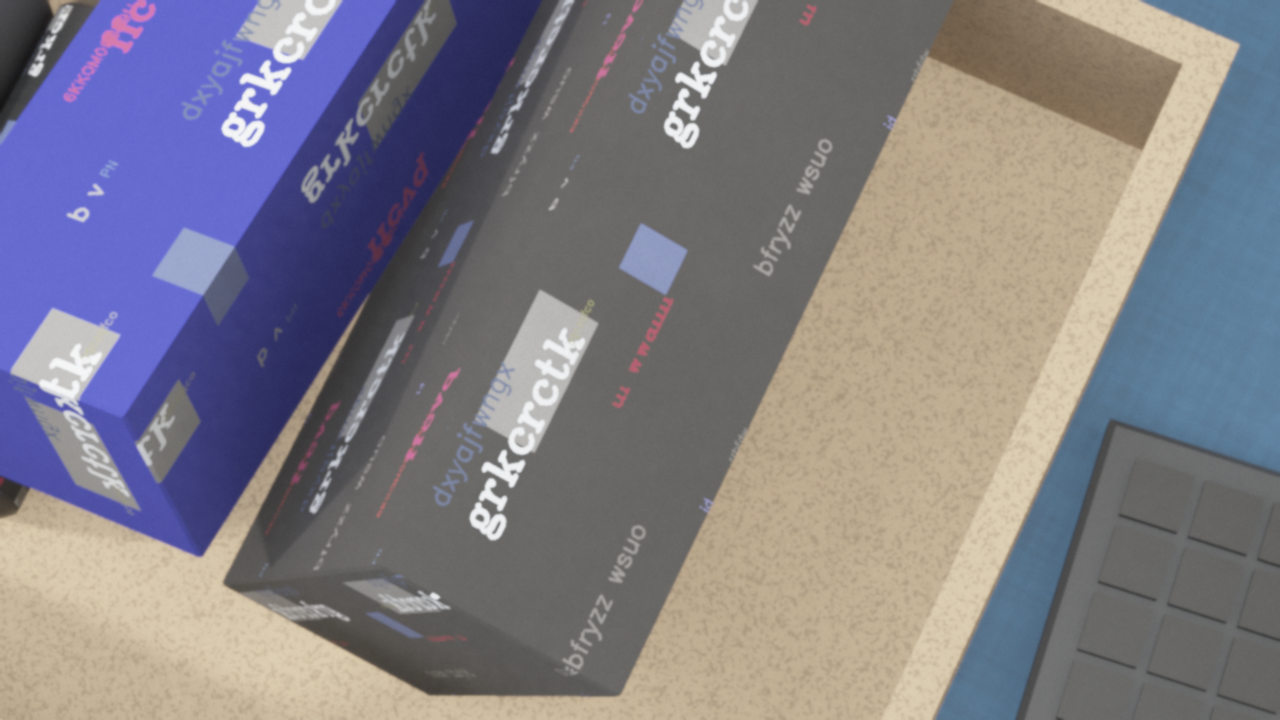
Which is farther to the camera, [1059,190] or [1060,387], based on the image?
[1059,190]

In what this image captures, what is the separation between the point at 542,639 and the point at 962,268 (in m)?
0.22

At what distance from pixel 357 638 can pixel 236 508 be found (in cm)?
7.1

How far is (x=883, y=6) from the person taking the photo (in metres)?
0.88

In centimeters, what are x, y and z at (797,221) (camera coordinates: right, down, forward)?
(3.7, -3.2, 86.7)

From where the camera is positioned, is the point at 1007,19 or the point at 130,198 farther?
the point at 1007,19

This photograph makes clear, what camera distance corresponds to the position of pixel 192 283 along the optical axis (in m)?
0.87

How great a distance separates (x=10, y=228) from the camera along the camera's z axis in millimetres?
888

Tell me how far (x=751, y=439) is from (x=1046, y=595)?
8.9cm

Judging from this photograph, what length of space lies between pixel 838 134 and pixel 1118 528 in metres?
0.16

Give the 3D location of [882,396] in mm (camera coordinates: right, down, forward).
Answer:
(65, 10, 1000)

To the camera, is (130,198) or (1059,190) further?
(1059,190)

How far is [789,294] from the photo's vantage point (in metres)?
0.86

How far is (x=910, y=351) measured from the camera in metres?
1.00

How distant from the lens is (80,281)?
0.88 metres

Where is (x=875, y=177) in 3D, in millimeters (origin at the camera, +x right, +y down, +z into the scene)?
(64, -50, 1017)

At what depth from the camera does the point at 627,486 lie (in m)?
0.85

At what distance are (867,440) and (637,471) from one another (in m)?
0.16

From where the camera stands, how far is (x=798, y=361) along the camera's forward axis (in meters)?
1.00

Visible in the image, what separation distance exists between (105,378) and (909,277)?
0.25 meters

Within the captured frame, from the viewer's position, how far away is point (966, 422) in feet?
3.27
